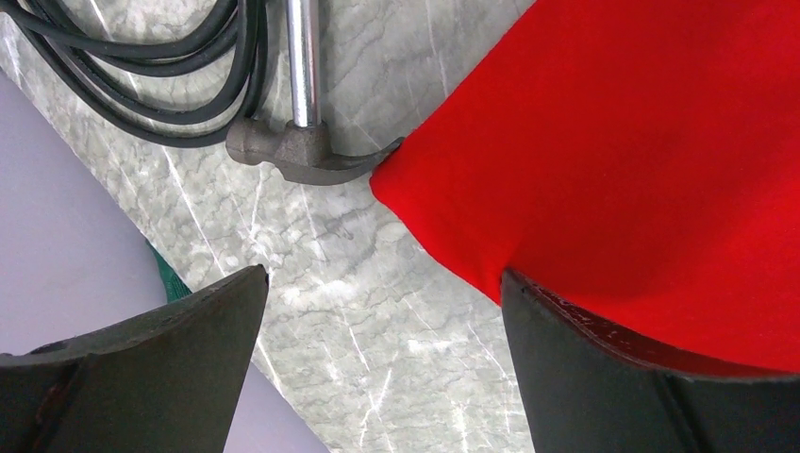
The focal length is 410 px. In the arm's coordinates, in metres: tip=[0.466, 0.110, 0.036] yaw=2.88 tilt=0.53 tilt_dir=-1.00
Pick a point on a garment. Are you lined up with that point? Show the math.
Garment: at (595, 172)
Where the gripper would land: (404, 248)
Offset right in the image ≈ 0.061 m
Offset up in the image ≈ 0.046 m
Image right, in the arm's axes = (cos(yaw), sin(yaw)) = (cos(2.88), sin(2.88)) = (-0.966, 0.259)
Image up, in the arm's axes = (-sin(yaw), cos(yaw)) = (-0.259, -0.966)
Move = offset right × image right + offset up × image up = 0.061 × (-0.966, 0.259) + 0.046 × (-0.259, -0.966) = (-0.071, -0.029) m
New position = tip + move = (0.466, 0.110) + (-0.071, -0.029) = (0.395, 0.081) m
Length of the move = √((-0.071)² + (-0.029)²) = 0.077 m
Lined up (within 0.02 m)? 0.077 ≥ 0.02, so no
